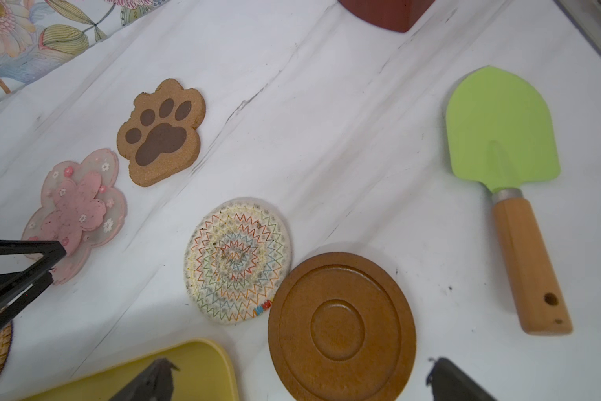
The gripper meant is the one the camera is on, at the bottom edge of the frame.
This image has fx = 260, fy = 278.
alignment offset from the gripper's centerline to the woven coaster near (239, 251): 5.1cm to the left, 4.1cm down
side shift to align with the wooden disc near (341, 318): 3.5cm to the right
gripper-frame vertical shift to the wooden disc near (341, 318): 6.5cm down
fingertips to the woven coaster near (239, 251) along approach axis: 14.1cm
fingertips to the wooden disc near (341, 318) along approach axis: 8.8cm
